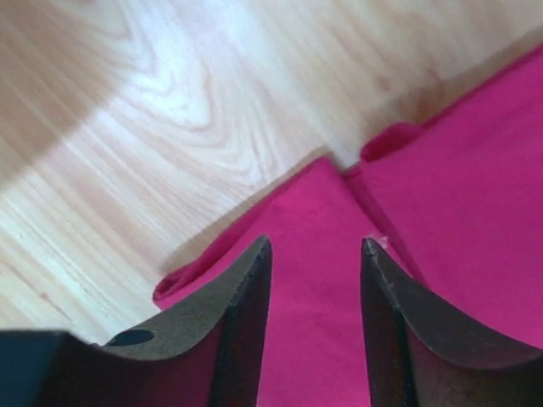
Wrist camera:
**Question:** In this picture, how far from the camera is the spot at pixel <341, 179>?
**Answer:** 21.2 centimetres

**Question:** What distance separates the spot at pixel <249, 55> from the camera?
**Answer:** 19.8 centimetres

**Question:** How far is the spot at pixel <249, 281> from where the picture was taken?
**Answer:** 10.7 centimetres

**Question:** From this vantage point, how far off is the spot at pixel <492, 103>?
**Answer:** 18.6 centimetres

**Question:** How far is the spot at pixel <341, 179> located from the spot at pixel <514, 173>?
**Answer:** 7.8 centimetres

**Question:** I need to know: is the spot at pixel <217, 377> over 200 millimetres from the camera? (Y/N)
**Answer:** N

